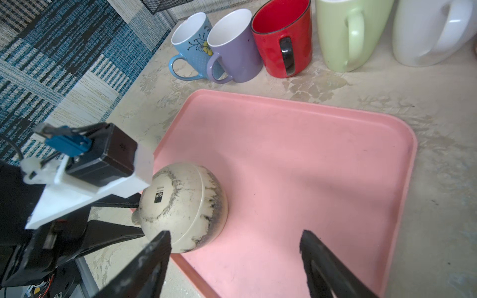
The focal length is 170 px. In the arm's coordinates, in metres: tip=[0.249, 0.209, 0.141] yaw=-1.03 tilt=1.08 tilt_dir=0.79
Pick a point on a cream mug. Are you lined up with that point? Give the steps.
Cream mug: at (434, 25)
Spot straight below the gripper: (280, 250)
Offset right in the picture ≈ 0.190 m
Offset up in the picture ≈ 0.171 m
Picture right, in the arm's axes = (cos(yaw), sin(yaw)) = (cos(-1.03), sin(-1.03)) = (0.515, -0.857)
Picture up, in the arm's axes = (-sin(yaw), cos(yaw)) = (0.857, 0.515)
Move = offset right · picture right + offset up · picture up = 0.190 · (0.515, -0.857) + 0.171 · (0.857, 0.515) = (0.244, -0.075) m
Goal = tip + move = (0.249, 0.209) + (0.244, -0.075) = (0.493, 0.134) m
Distance to move = √(0.244² + (-0.075)²) = 0.255 m
Lined up (within 0.02 m)? 0.255 ≥ 0.02, so no
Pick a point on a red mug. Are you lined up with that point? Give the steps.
Red mug: at (282, 19)
Spot straight below the gripper: (280, 250)
Offset right in the picture ≈ 0.064 m
Offset up in the picture ≈ 0.317 m
Picture right, in the arm's axes = (cos(yaw), sin(yaw)) = (cos(-1.03), sin(-1.03)) = (0.515, -0.857)
Picture up, in the arm's axes = (-sin(yaw), cos(yaw)) = (0.857, 0.515)
Move = offset right · picture right + offset up · picture up = 0.064 · (0.515, -0.857) + 0.317 · (0.857, 0.515) = (0.305, 0.108) m
Goal = tip + move = (0.249, 0.209) + (0.305, 0.108) = (0.554, 0.317) m
Distance to move = √(0.305² + 0.108²) = 0.324 m
Lined up (within 0.02 m)? 0.324 ≥ 0.02, so no
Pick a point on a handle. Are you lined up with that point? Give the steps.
Handle: at (179, 56)
Spot straight below the gripper: (280, 250)
Offset right in the picture ≈ -0.132 m
Offset up in the picture ≈ 0.310 m
Picture right, in the arm's axes = (cos(yaw), sin(yaw)) = (cos(-1.03), sin(-1.03)) = (0.515, -0.857)
Picture up, in the arm's axes = (-sin(yaw), cos(yaw)) = (0.857, 0.515)
Move = offset right · picture right + offset up · picture up = -0.132 · (0.515, -0.857) + 0.310 · (0.857, 0.515) = (0.198, 0.273) m
Goal = tip + move = (0.249, 0.209) + (0.198, 0.273) = (0.447, 0.482) m
Distance to move = √(0.198² + 0.273²) = 0.337 m
Lined up (within 0.02 m)? 0.337 ≥ 0.02, so no
